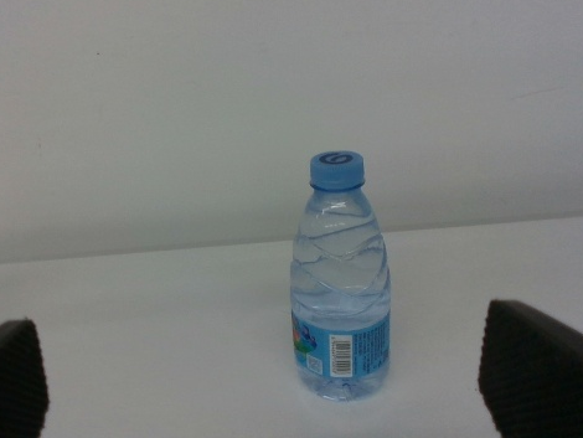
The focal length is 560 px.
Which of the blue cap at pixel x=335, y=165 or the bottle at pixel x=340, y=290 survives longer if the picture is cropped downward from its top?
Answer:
the bottle
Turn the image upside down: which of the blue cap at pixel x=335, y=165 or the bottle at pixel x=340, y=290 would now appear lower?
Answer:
the blue cap
